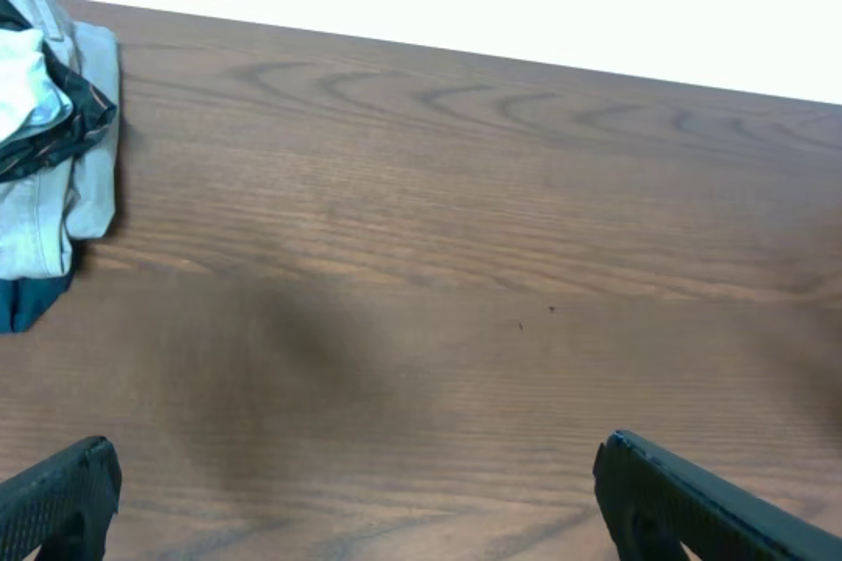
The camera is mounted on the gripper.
Q1. For the cloth near x=35, y=153, what's the left/right correction for the gripper? (in m) Answer in JSON. Positive means right.
A1. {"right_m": -0.221}

Q2. How far forward is the cloth near x=35, y=153, measured from the fingertips along where the gripper points? (in m) Answer in JSON.
A2. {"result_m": 0.275}

